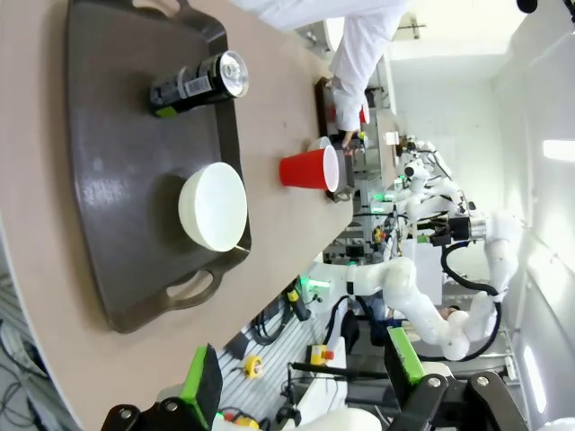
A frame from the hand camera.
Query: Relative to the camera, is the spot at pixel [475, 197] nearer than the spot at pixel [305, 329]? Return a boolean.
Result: false
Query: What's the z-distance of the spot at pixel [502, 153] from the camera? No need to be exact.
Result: The distance between the lens and the spot at pixel [502, 153] is 3978 mm.
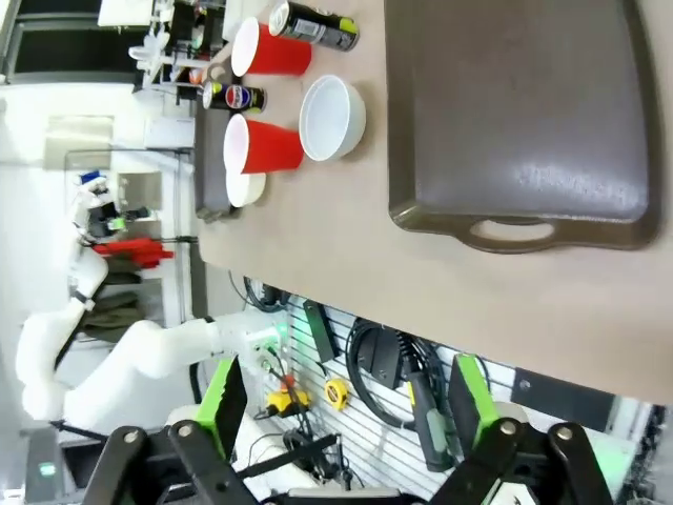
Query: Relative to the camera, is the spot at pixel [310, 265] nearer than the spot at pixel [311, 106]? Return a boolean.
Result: false
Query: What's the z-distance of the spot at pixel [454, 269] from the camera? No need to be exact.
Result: The distance between the lens and the spot at pixel [454, 269] is 391 mm.
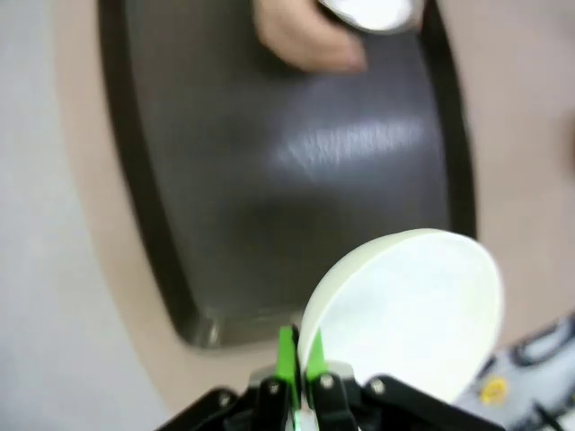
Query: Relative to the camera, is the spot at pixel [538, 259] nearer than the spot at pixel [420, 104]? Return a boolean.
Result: false
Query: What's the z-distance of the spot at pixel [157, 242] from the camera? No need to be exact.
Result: The distance between the lens and the spot at pixel [157, 242] is 262 mm.
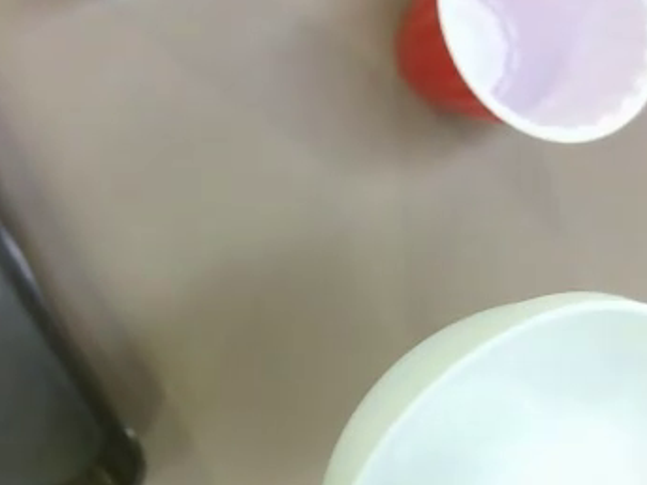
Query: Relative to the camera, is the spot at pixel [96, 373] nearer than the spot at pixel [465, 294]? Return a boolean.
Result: true
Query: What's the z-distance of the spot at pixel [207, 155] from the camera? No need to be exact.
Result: The distance between the lens and the spot at pixel [207, 155] is 319 mm.
